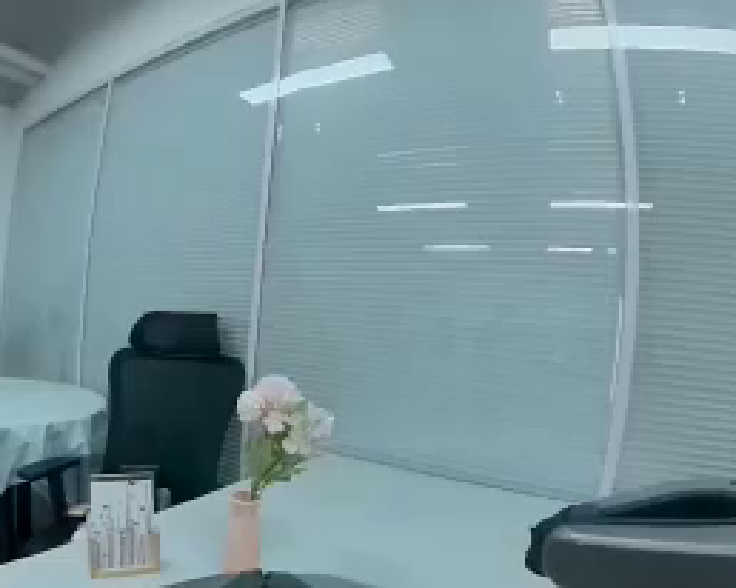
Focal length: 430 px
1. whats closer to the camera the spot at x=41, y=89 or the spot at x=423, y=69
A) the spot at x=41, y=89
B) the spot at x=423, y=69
B) the spot at x=423, y=69
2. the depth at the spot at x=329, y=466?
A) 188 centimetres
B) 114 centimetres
B) 114 centimetres
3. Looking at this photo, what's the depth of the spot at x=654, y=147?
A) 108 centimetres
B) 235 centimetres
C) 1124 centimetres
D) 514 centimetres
A) 108 centimetres
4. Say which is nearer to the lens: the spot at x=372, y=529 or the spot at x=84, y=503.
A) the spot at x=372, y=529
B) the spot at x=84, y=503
A) the spot at x=372, y=529
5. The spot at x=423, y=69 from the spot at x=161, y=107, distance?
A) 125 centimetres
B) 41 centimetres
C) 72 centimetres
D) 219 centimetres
A) 125 centimetres
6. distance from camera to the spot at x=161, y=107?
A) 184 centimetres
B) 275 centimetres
A) 184 centimetres
